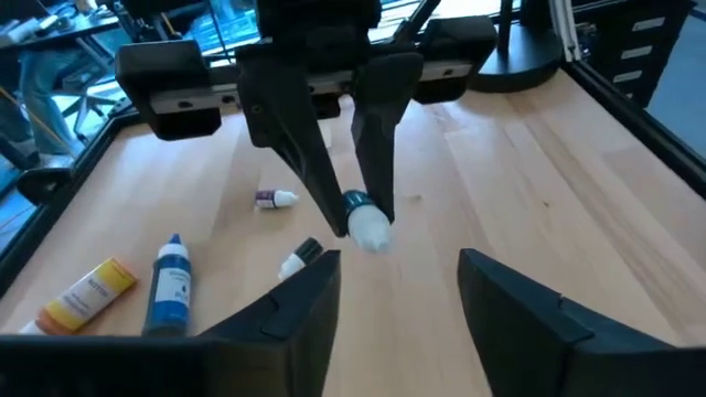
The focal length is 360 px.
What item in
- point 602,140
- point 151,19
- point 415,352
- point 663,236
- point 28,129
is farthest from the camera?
point 28,129

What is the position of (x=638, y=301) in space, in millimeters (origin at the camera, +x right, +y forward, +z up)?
(209, 262, -74)

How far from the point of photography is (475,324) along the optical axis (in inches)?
3.59

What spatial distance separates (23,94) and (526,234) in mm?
3055

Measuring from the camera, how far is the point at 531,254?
0.31 metres

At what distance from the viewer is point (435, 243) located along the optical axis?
1.101 feet

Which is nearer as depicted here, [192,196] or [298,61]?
[298,61]

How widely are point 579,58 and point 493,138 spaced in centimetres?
20.9

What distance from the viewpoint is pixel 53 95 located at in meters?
2.40

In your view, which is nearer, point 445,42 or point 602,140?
point 445,42

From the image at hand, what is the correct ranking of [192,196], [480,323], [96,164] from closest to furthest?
[480,323] < [192,196] < [96,164]

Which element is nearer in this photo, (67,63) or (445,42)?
(445,42)

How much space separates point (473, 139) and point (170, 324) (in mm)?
370

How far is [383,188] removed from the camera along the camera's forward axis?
0.556ft

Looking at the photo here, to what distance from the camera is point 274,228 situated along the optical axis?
0.39 meters

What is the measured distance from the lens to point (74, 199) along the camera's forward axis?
513 mm

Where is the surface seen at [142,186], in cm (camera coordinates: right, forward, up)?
(-29.9, 49.8, 2.1)

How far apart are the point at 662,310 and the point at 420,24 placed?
1.587 ft

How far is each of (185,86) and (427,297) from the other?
0.768 ft

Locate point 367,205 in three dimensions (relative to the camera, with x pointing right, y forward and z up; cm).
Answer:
(0.5, 16.4, -0.2)

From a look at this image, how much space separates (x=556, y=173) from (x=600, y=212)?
60mm

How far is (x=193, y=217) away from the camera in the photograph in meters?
0.43

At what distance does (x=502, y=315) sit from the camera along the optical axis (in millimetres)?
77
